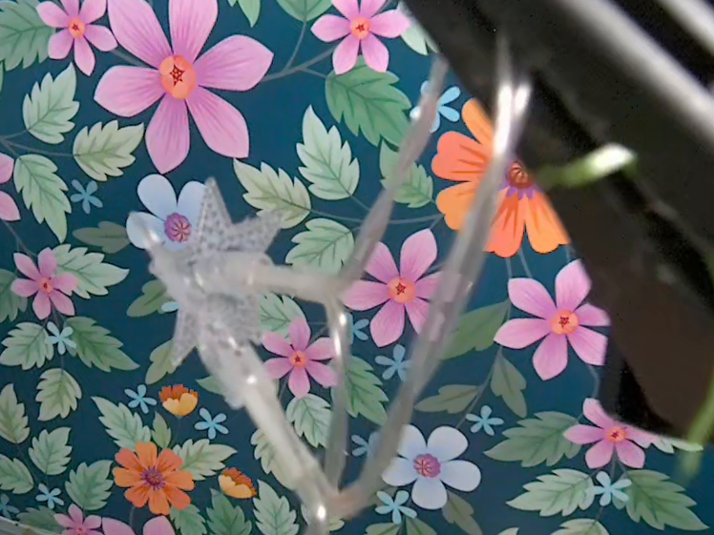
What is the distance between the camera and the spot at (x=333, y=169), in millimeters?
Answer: 480 millimeters
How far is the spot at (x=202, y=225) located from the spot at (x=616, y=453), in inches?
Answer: 15.0 inches
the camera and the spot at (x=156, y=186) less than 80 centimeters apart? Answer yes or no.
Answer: yes
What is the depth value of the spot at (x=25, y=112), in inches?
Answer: 19.3 inches
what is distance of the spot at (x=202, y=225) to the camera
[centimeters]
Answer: 51.3 centimeters
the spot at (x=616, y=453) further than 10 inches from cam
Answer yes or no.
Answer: yes
